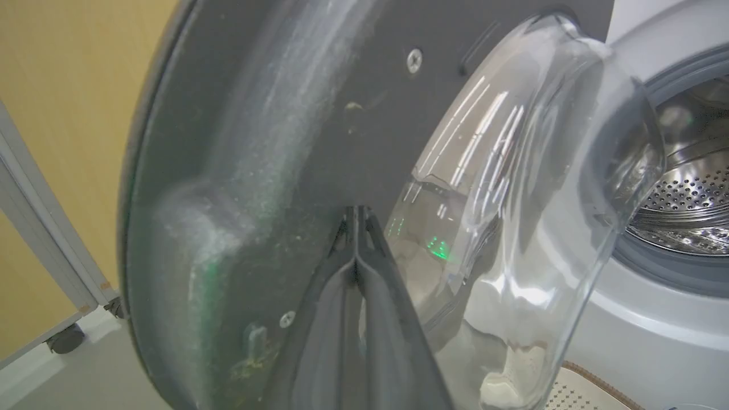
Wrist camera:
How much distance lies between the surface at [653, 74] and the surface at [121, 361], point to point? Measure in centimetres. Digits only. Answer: 112.1
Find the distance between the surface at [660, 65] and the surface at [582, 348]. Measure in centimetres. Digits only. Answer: 49.2
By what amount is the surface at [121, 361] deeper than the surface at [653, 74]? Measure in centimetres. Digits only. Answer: 32.0
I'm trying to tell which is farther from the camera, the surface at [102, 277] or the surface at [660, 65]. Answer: surface at [102, 277]
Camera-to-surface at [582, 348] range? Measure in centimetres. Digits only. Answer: 50.4
